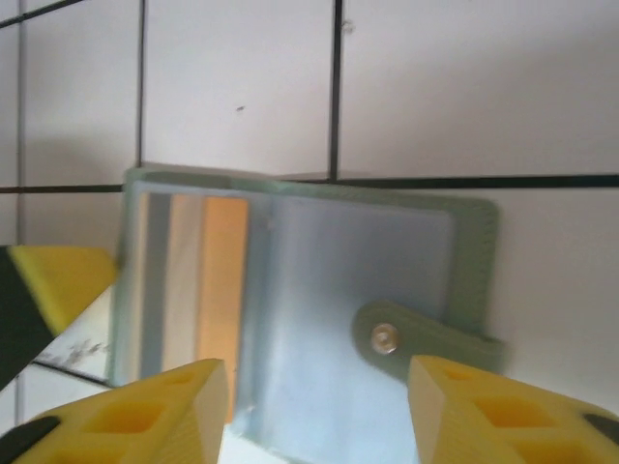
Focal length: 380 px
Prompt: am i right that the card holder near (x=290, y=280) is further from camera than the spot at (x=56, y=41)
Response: no

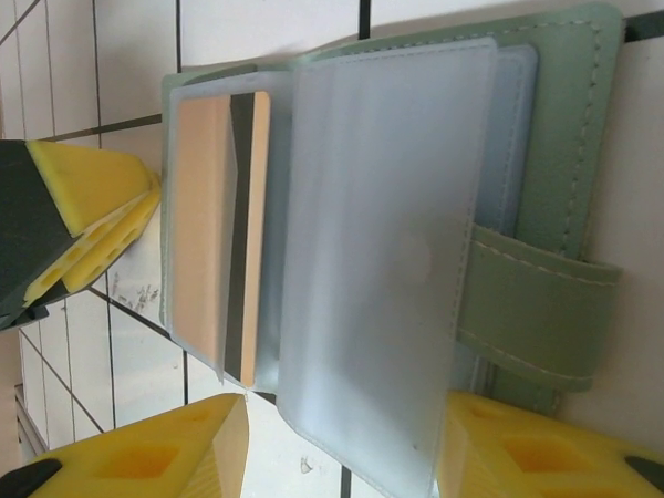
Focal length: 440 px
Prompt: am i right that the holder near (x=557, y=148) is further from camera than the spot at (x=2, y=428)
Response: no

